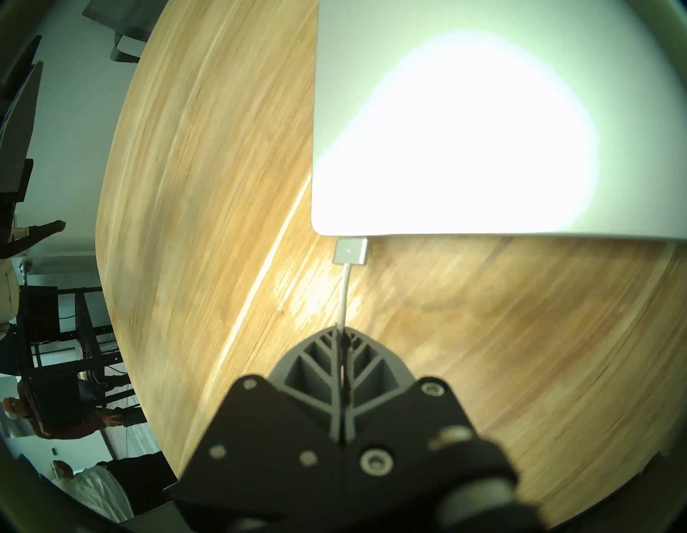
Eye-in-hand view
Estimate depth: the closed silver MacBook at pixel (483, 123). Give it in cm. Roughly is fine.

9

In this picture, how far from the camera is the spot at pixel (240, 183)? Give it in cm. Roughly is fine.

19

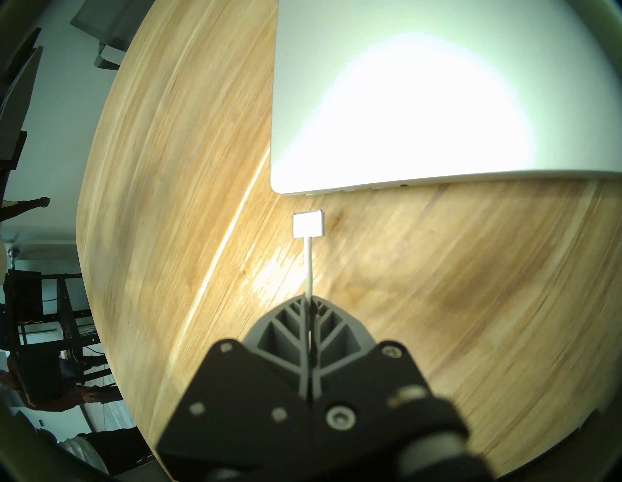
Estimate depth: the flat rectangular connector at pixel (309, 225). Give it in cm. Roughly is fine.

12

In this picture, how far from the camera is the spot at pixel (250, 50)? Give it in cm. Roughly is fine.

18

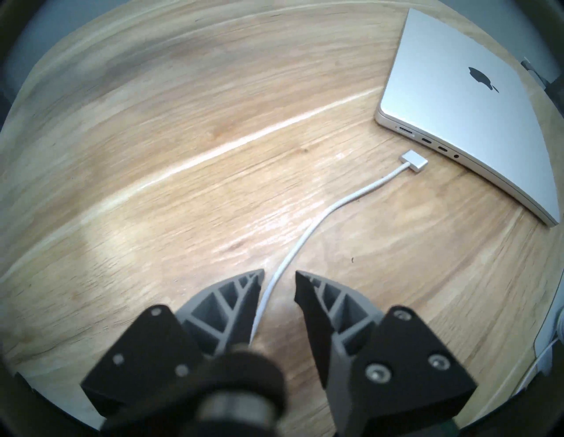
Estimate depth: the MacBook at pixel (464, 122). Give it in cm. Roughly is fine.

16

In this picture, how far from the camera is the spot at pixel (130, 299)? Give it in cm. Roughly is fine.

12

